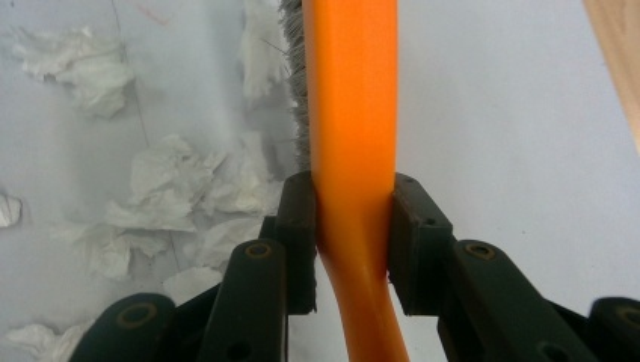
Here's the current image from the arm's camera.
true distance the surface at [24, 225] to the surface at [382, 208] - 18.4 cm
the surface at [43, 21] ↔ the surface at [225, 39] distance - 9.8 cm
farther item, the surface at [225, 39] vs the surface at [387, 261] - the surface at [225, 39]
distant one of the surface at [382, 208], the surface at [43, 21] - the surface at [43, 21]
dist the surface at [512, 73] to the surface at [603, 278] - 14.1 cm
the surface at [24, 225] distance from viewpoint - 16.6 cm
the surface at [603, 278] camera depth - 20.3 cm
